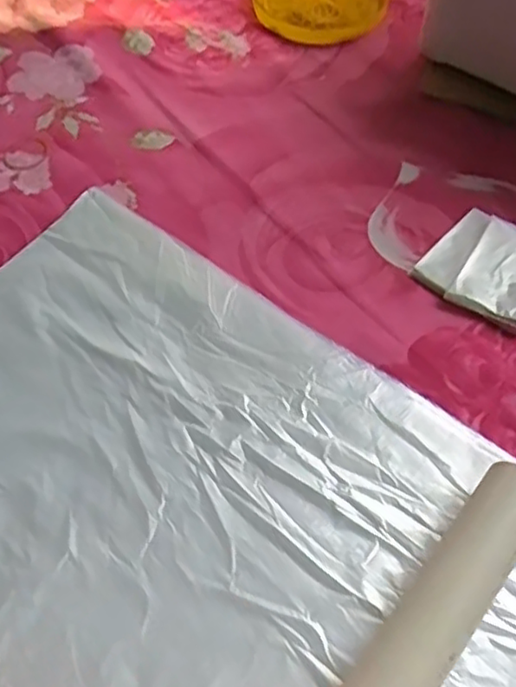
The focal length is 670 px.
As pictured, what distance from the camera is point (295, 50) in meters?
0.68

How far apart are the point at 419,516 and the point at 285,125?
0.36 meters

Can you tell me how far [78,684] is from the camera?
347mm

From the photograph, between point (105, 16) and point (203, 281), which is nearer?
point (203, 281)

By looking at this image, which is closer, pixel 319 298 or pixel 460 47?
pixel 319 298

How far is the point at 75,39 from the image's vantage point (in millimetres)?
701

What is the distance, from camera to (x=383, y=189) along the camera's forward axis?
569 mm

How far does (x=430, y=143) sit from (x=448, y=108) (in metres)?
0.06

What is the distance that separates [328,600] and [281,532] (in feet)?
0.16

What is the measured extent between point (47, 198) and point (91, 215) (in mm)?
50

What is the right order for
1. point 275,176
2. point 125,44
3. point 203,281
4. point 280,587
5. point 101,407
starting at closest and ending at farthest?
1. point 280,587
2. point 101,407
3. point 203,281
4. point 275,176
5. point 125,44

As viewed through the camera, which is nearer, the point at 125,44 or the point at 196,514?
the point at 196,514

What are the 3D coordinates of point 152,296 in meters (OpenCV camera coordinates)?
(-0.077, -0.033, 0.499)

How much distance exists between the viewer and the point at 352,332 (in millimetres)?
490

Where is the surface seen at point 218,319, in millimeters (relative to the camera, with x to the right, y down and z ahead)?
(-28, -16, 488)

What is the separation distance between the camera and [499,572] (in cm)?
34.7

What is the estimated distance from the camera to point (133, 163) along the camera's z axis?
1.936 feet

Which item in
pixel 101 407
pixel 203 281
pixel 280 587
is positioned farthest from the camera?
pixel 203 281

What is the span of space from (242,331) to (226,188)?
150 millimetres

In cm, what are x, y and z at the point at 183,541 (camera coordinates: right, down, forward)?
(-4.5, 11.9, 39.3)

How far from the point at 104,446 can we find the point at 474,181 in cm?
36.6

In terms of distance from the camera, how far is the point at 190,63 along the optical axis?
2.190ft

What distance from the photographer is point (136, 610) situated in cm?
37.1
